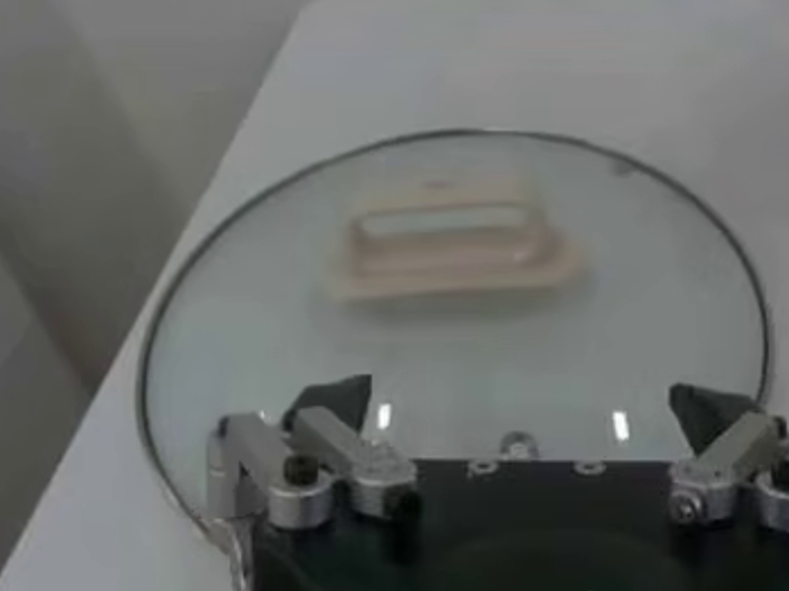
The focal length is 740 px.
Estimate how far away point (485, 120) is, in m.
0.465
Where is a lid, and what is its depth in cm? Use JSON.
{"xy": [578, 298], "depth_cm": 34.1}
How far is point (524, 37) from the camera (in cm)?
55.0
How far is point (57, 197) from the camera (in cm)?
75.9
